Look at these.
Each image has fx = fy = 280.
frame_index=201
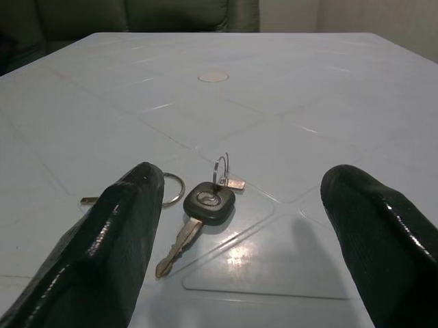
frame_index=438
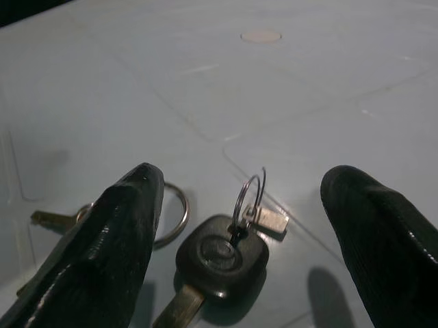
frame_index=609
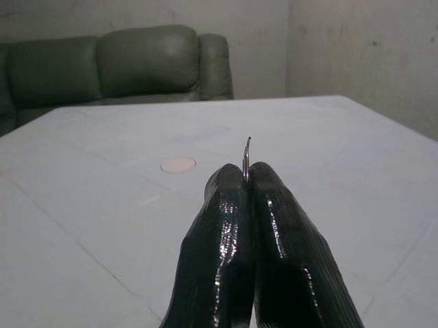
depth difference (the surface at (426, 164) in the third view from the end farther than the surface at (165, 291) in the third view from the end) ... 9 cm
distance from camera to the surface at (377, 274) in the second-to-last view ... 7 cm
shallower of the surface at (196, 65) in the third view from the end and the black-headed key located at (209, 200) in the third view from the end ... the black-headed key located at (209, 200) in the third view from the end
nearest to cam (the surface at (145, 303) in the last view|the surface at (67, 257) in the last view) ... the surface at (145, 303) in the last view
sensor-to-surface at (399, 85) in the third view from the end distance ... 41 cm
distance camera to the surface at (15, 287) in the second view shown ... 12 cm
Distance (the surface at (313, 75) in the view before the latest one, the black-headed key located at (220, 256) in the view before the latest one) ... 20 cm
